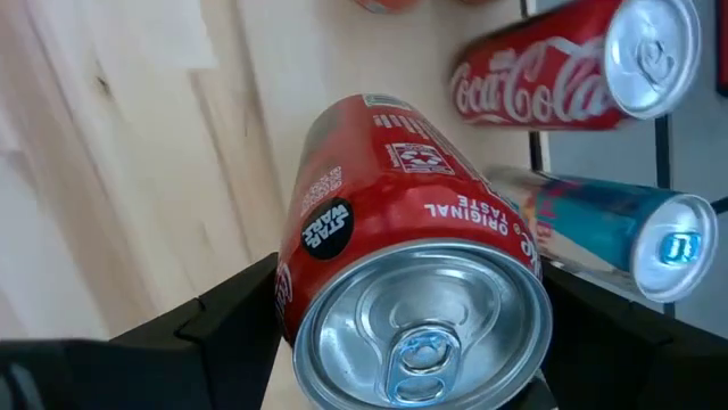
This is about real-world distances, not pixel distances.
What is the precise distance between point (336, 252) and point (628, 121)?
0.17m

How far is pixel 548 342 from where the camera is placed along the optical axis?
0.08 metres

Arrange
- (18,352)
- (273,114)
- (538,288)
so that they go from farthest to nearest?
(273,114) → (538,288) → (18,352)

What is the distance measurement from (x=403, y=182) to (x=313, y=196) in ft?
0.08

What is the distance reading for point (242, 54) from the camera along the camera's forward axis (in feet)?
0.86

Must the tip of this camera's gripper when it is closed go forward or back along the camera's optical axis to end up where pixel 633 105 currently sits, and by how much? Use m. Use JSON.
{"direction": "forward", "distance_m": 0.053}

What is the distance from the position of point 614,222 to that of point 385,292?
14.8cm

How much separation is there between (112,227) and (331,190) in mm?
243

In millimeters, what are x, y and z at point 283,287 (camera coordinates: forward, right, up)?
(82, -19, -18)

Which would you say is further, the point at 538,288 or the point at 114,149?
the point at 114,149

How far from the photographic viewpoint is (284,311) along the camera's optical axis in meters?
0.08

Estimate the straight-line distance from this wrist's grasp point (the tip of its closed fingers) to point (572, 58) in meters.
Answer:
0.14

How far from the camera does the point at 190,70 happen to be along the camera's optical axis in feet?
0.84

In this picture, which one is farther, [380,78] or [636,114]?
[380,78]

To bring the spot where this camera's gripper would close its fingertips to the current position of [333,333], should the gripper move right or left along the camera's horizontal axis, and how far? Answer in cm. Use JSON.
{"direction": "left", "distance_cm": 1.8}

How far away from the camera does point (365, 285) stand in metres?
0.08

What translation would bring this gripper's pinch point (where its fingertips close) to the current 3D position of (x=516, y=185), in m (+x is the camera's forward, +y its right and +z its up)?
(0.135, 0.087, 0.033)

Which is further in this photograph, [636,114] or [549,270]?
[636,114]

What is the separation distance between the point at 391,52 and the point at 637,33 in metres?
0.14

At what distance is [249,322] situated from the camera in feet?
0.26

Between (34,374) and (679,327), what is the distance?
92 mm

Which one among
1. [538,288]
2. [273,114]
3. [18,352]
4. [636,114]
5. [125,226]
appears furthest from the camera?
[125,226]

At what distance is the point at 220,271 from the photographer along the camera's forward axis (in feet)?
0.93

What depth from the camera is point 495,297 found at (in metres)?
0.08

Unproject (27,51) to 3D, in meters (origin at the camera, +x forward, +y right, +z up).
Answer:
(0.227, -0.211, 0.096)

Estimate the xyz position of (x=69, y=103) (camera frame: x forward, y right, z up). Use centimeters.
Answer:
(23.8, -19.4, 6.8)

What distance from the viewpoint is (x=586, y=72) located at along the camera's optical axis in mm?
165
